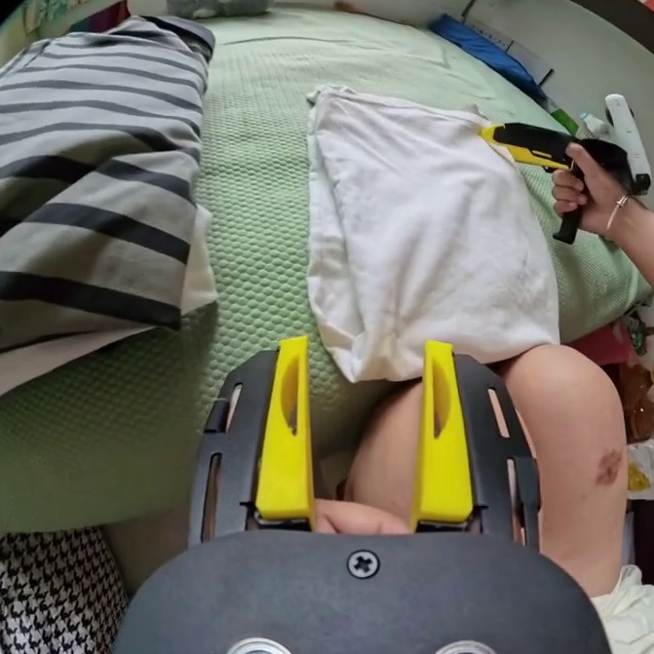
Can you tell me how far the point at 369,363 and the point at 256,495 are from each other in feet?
0.51

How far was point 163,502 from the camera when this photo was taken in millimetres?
197

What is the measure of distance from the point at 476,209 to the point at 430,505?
13.27 inches

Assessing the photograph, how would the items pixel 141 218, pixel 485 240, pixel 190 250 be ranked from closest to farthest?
pixel 141 218 → pixel 190 250 → pixel 485 240

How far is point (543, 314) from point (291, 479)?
35.2cm

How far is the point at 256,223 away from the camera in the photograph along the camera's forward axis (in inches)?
9.53

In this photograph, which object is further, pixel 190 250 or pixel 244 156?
pixel 244 156

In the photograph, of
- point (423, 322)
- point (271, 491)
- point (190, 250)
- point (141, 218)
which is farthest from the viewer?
point (423, 322)

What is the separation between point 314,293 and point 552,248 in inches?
14.23

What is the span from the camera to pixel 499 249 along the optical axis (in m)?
0.27

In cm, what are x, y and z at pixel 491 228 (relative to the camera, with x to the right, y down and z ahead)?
(19.2, -12.4, 28.0)

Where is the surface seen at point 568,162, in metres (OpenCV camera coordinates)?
(0.292, -0.224, 0.224)

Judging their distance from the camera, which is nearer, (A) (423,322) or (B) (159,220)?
(B) (159,220)

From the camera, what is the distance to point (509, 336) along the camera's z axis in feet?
0.83

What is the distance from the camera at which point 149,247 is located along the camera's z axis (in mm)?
136

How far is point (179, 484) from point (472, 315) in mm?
314

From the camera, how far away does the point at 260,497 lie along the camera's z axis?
0.06 metres

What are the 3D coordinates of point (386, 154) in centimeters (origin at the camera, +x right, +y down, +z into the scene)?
(6.5, -21.4, 29.7)

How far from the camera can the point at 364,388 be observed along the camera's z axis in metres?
0.22

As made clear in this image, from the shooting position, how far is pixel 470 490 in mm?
58

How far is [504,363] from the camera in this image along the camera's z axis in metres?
0.25

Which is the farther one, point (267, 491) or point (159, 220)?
point (159, 220)

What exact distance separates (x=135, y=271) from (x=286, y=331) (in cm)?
11.9
